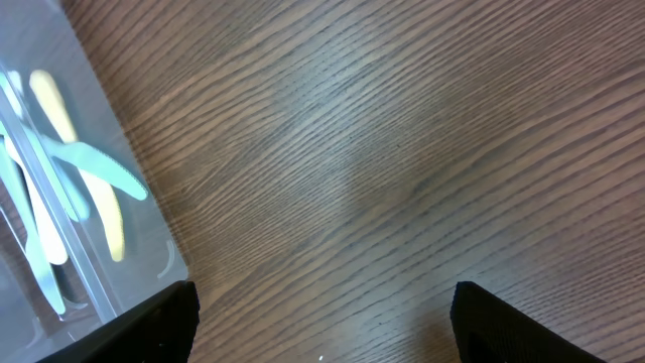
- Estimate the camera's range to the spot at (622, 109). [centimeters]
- 21.3 cm
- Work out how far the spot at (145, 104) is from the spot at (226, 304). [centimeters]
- 18.7 cm
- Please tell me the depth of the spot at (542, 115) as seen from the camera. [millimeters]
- 222 mm
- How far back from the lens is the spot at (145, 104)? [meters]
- 0.274 m
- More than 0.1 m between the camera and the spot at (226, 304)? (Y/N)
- Y
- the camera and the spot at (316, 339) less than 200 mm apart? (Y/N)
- N
